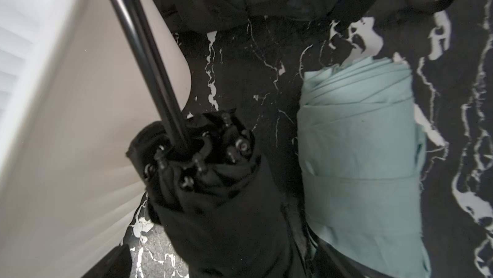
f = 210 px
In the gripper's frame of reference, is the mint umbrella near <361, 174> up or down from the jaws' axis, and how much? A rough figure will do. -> Up by 2 cm.
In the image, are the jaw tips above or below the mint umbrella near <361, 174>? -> Below.
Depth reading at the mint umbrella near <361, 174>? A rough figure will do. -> 12 cm.
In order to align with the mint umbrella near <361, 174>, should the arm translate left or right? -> Right.
